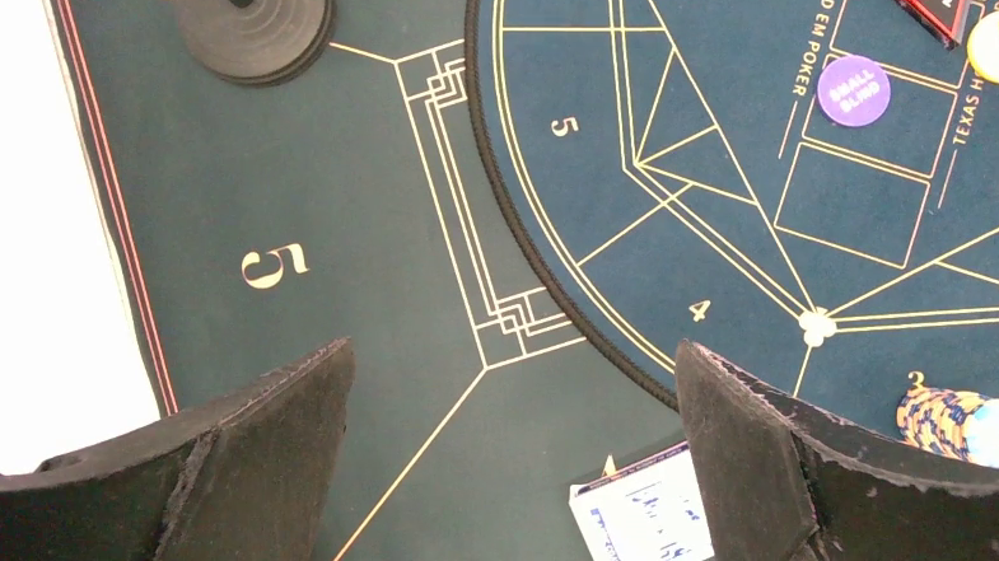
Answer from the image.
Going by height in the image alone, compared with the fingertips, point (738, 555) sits lower.
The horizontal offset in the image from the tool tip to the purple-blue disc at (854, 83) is 21 cm to the right.
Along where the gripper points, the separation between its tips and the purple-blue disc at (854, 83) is 24 cm.
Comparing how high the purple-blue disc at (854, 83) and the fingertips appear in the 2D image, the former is higher.
